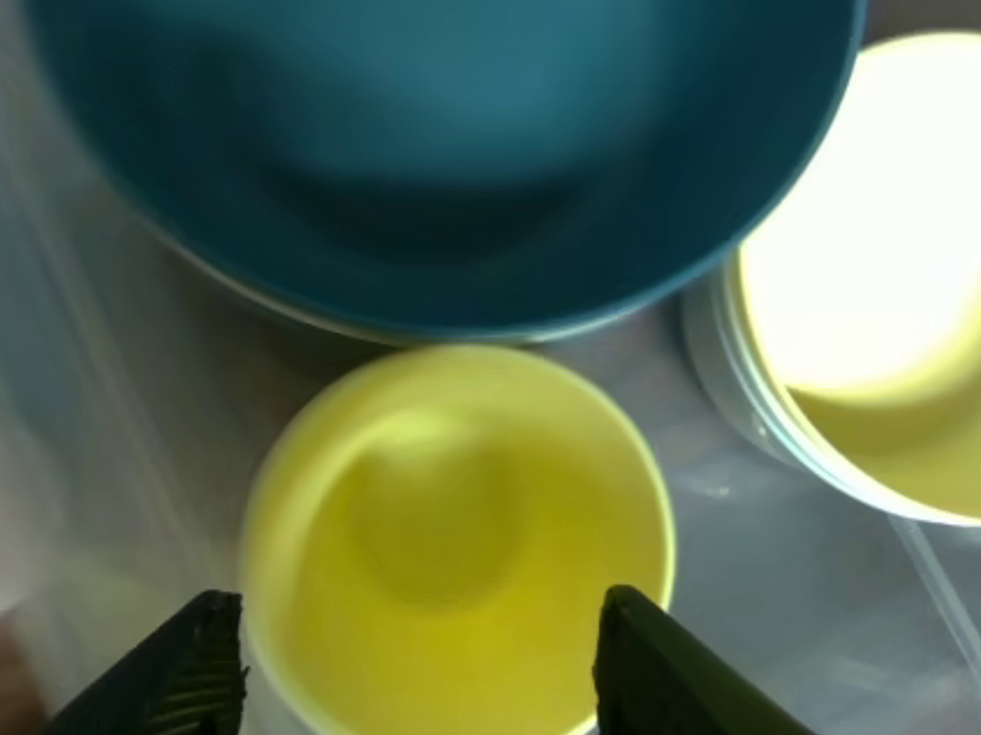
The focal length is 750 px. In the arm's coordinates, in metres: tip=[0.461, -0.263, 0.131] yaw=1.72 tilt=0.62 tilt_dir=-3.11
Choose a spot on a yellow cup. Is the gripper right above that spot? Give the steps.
Yellow cup: pixel (452, 548)
Spot straight below the gripper: (362, 555)
Offset right in the picture ≈ 0.023 m
Offset up in the picture ≈ 0.002 m
Picture right, in the arm's axes = (cos(yaw), sin(yaw)) = (cos(1.72), sin(1.72)) = (-0.149, 0.989)
Picture up, in the arm's axes = (-sin(yaw), cos(yaw)) = (-0.989, -0.149)
Move = offset right × picture right + offset up × picture up = 0.023 × (-0.149, 0.989) + 0.002 × (-0.989, -0.149) = (-0.005, 0.022) m
Goal = tip + move = (0.461, -0.263) + (-0.005, 0.022) = (0.456, -0.241) m
Length of the move = √((-0.005)² + 0.022²) = 0.023 m
Lined up (within 0.02 m)? 0.023 ≥ 0.02, so no
